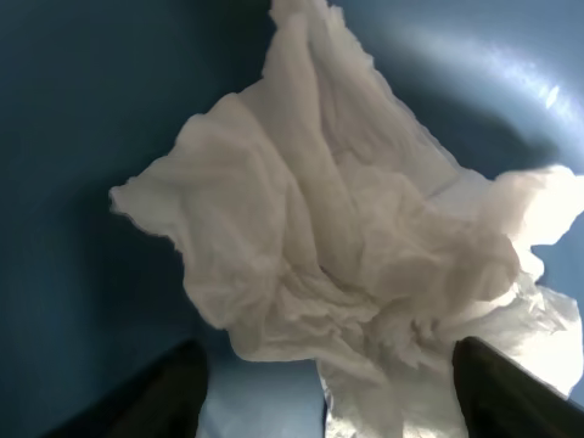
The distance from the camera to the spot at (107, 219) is 9.6 centimeters.
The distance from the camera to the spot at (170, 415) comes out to 8.0 centimeters.
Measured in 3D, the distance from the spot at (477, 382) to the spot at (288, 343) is 4.1 centimeters.
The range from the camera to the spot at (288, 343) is 9.1 centimeters.
